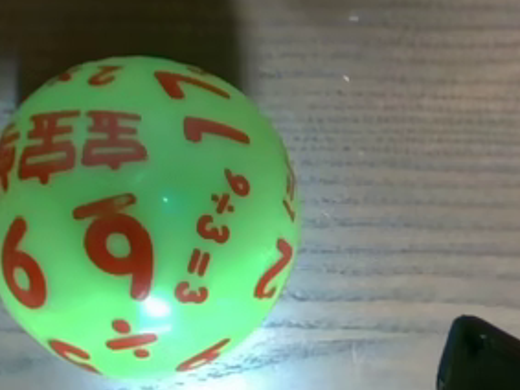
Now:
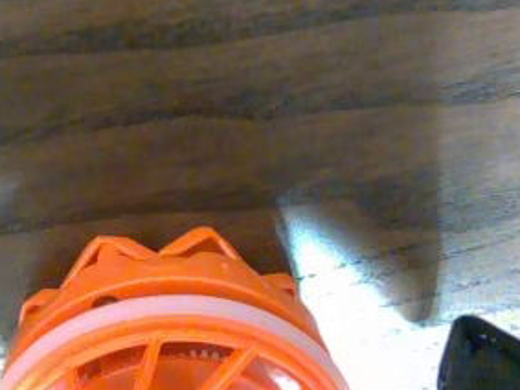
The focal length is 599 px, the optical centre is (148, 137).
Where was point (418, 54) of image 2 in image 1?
out of view
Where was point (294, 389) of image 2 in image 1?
out of view
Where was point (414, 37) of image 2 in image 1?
out of view
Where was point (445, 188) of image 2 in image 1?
out of view
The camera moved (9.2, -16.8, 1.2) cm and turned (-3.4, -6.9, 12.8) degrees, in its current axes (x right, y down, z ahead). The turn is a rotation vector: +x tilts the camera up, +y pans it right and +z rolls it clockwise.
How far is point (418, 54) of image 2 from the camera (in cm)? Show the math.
Match in image 1: out of view, so can't triangulate
Depth by eye ~ 8.6 cm
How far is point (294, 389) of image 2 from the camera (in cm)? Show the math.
Match in image 1: out of view, so can't triangulate
Depth by eye ~ 7.6 cm
